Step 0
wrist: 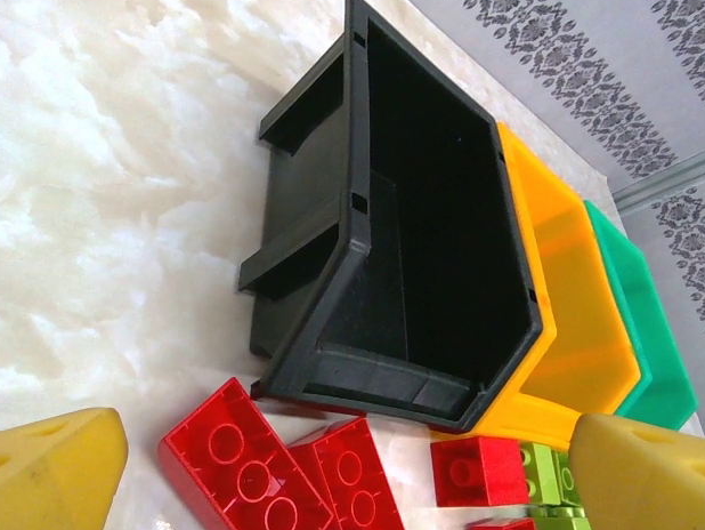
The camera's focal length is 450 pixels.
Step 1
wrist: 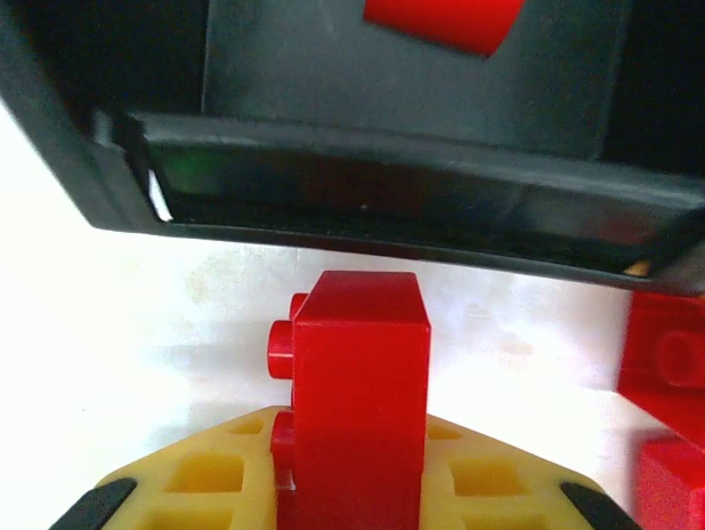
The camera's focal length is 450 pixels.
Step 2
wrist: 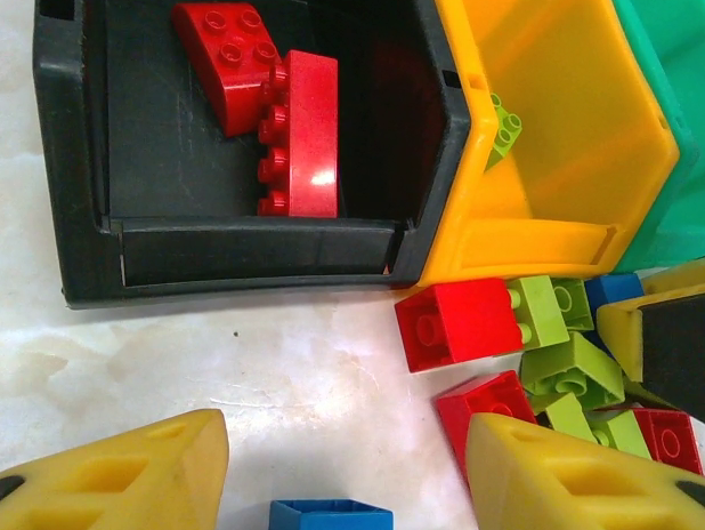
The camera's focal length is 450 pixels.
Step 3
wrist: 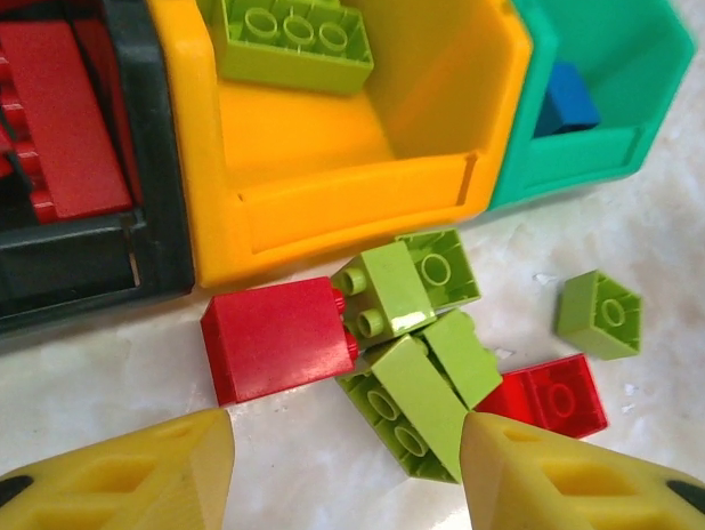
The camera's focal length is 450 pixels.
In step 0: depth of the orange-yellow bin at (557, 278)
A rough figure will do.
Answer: Maybe 33 centimeters.
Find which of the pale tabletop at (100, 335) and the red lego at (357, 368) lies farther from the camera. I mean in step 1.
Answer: I'd go with the pale tabletop.
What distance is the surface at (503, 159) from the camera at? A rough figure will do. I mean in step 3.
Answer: 18 centimeters.
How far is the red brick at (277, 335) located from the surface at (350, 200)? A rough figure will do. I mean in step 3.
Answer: About 5 centimeters apart.
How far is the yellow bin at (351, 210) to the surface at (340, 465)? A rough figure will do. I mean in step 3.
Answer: The distance is about 9 centimeters.
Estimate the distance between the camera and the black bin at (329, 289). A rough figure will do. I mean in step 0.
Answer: 15 centimeters from the camera.
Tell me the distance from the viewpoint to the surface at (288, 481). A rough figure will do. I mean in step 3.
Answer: Roughly 15 centimeters.
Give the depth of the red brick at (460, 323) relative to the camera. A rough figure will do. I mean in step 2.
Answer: Its depth is about 18 centimeters.
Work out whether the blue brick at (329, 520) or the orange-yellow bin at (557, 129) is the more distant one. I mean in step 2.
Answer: The orange-yellow bin is more distant.
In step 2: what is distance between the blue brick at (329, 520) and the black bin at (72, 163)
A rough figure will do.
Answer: Straight line: 12 centimeters.
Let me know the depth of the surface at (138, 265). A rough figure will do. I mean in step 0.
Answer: It's 17 centimeters away.
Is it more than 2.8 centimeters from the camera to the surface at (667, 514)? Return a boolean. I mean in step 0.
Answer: True
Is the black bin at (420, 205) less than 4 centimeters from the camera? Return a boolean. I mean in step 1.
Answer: False
